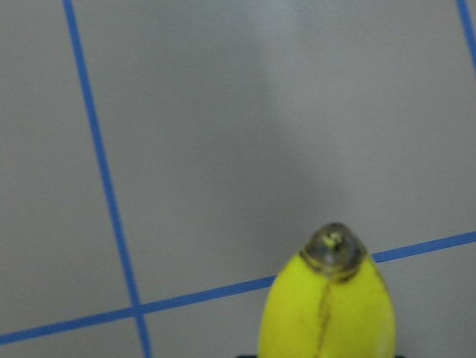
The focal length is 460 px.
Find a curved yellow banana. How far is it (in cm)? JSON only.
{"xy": [330, 313], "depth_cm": 13.6}
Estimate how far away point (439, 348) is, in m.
0.438
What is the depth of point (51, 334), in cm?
47.7
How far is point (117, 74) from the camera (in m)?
0.471
